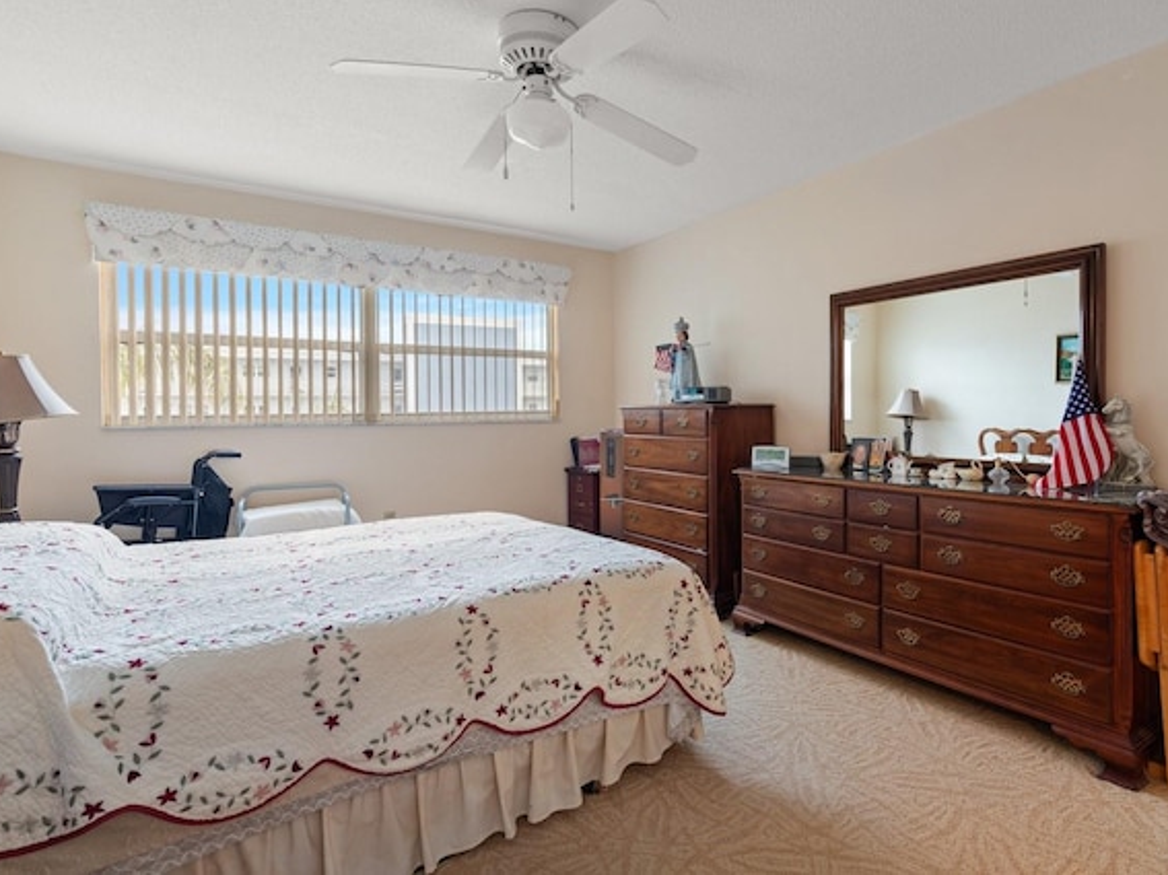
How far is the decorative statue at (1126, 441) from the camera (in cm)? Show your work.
Edges: (1123, 399), (1129, 485)
Actual size ≈ 33.8 cm
Size in pixels = √((1129 − 1123)² + (485 − 399)²) = 86 px
Focal length ≈ 620 px
Depth = focal length × actual size / size in pixels = 620 × 33.8 / 86 = 243.7 cm
